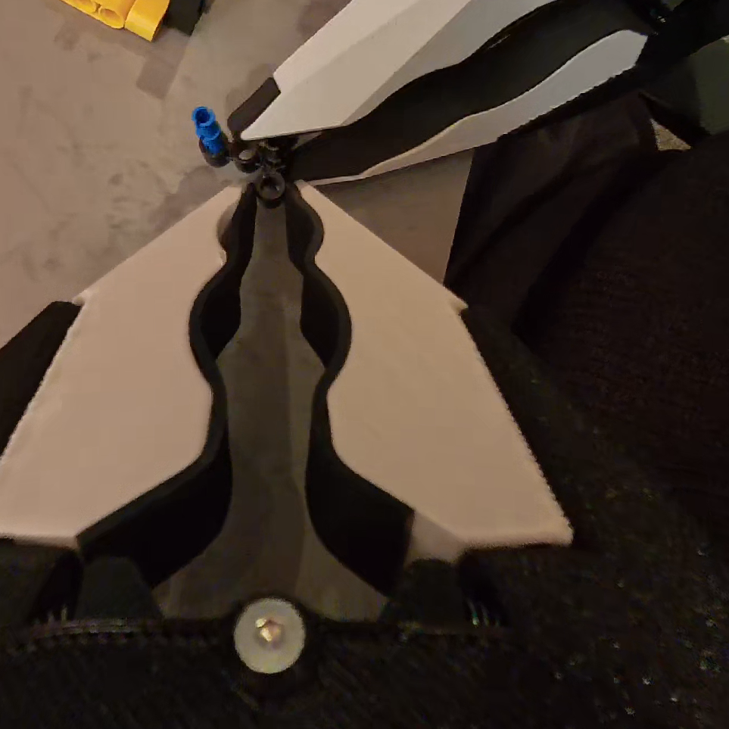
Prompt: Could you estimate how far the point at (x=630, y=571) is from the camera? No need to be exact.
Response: about 3 inches

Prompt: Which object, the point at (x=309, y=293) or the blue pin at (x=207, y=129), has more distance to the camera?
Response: the blue pin at (x=207, y=129)

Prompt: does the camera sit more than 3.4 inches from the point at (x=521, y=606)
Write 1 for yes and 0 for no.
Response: 0

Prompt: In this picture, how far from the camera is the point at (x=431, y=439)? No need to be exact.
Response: about 3 inches

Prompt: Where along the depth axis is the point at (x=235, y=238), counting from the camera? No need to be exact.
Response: about 4 inches

